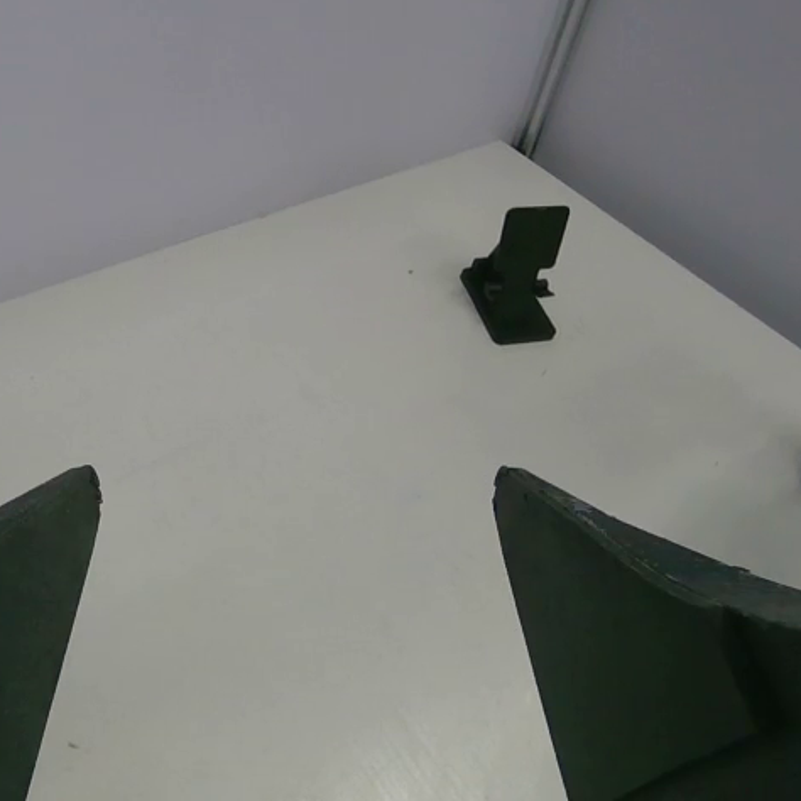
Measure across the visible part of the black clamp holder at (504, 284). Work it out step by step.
True span ≈ 13.5 cm
Opposite edges: (503, 344), (519, 208)
Apparent span = √((519 - 503)² + (344 - 208)²) = 137 px
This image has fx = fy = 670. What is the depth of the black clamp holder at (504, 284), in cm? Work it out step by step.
Distance = focal length × true span / apparent span = 670 × 13.5 / 137 = 66.0 cm
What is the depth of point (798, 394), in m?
0.673
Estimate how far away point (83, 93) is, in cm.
56.7
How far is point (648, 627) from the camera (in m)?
0.083
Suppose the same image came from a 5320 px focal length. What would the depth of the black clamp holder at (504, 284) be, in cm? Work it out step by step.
Distance = focal length × true span / apparent span = 5320 × 13.5 / 137 = 524.2 cm
